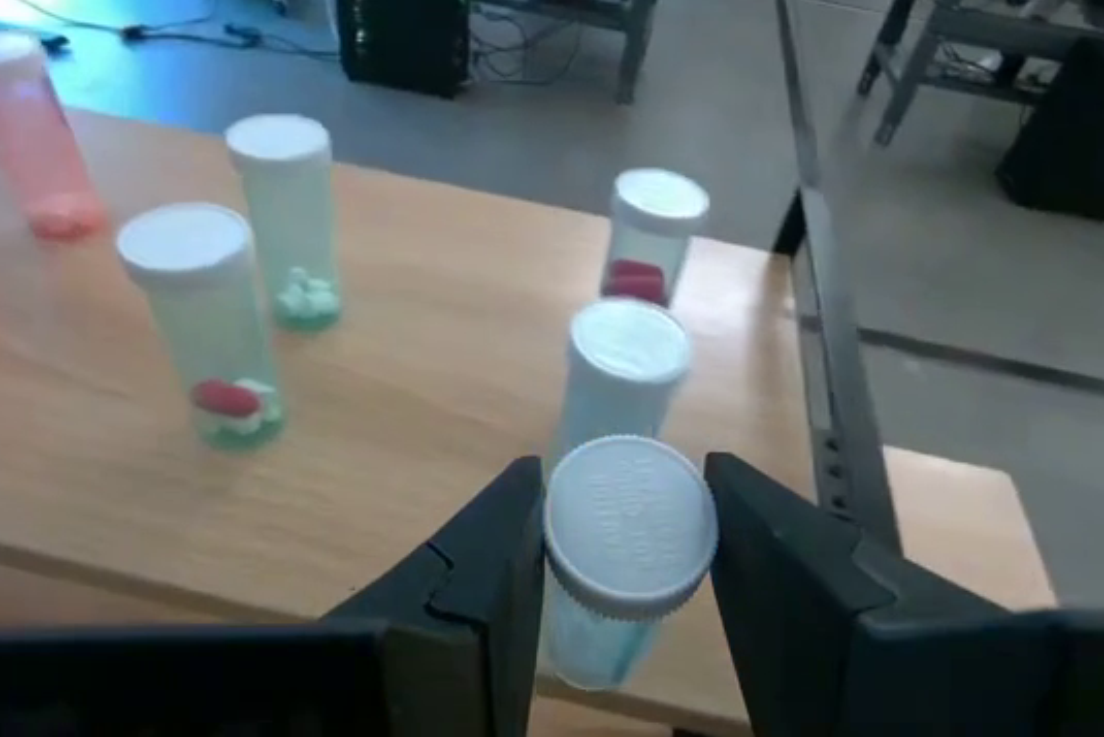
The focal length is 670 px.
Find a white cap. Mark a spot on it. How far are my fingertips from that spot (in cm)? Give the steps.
Where the fingertips would meet: pixel (631, 481), depth ≈ 10.9 cm
White cap: pixel (628, 504), depth ≈ 9.3 cm
Forward = object depth - fingertip depth = 9.3 - 10.9 = -1.6 cm
Right of the fingertips ≈ -0.2 cm
Down from the fingertips ≈ 0.1 cm
Total distance = √(forward² + right² + down²) = √((-1.6)² + (-0.2)² + 0.1²) = 1.6 cm
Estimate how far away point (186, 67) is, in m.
2.510
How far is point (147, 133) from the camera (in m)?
0.299
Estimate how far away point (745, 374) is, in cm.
23.2
